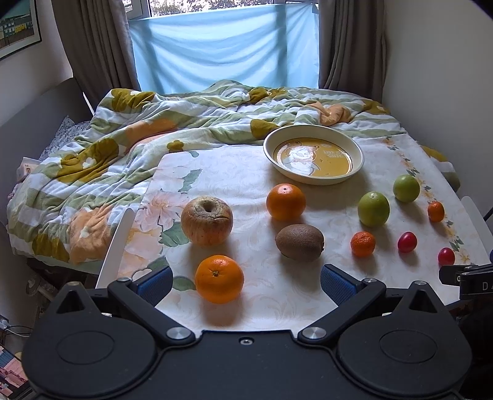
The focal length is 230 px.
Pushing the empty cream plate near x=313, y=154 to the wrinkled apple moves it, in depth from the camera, closer
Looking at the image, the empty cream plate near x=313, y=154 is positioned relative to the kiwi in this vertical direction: up.
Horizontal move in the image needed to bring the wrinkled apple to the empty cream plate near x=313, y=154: right.
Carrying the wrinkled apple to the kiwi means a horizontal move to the right in the frame.
